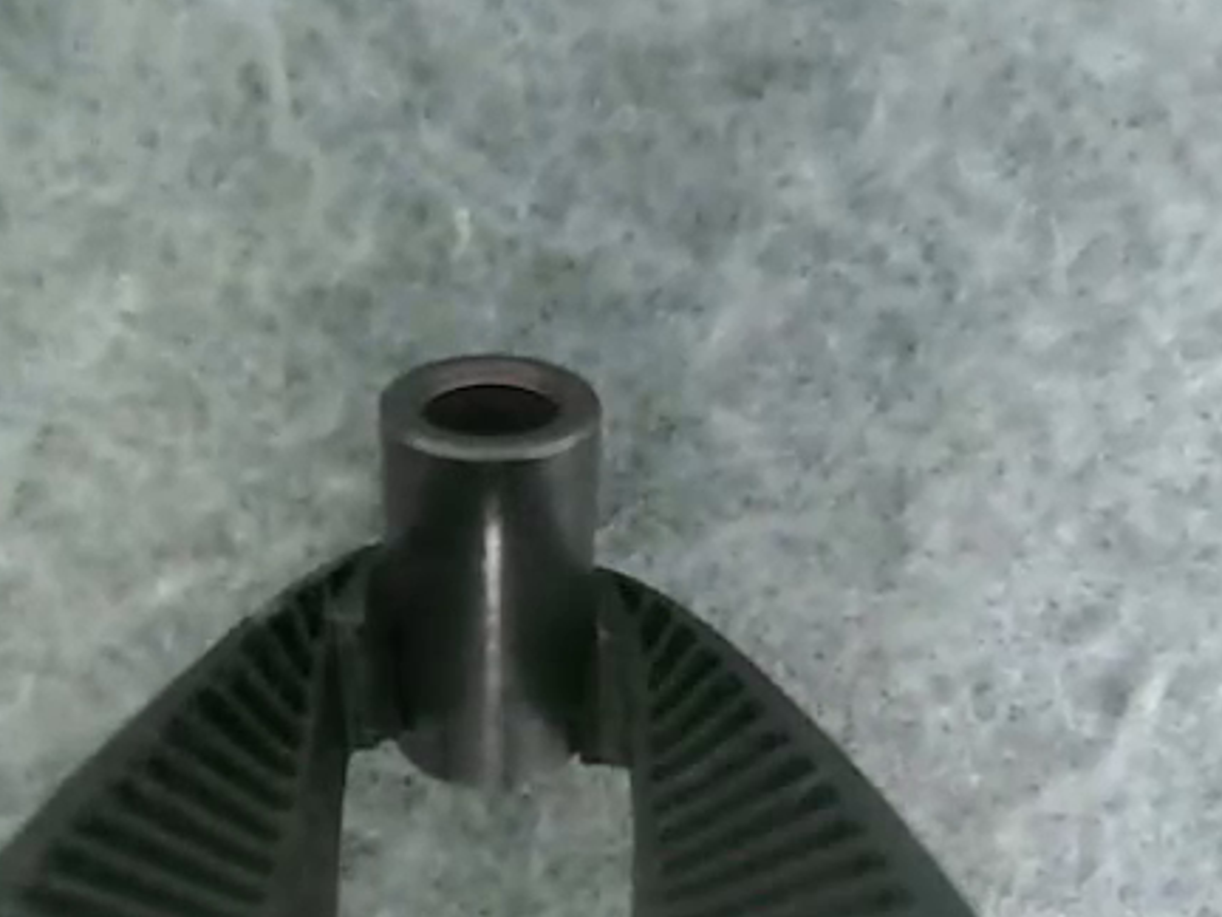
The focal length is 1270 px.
Judging from the image, the short dark cylindrical metal sleeve is about 40 millimetres long.
The physical width of the short dark cylindrical metal sleeve comes out to 19 millimetres.
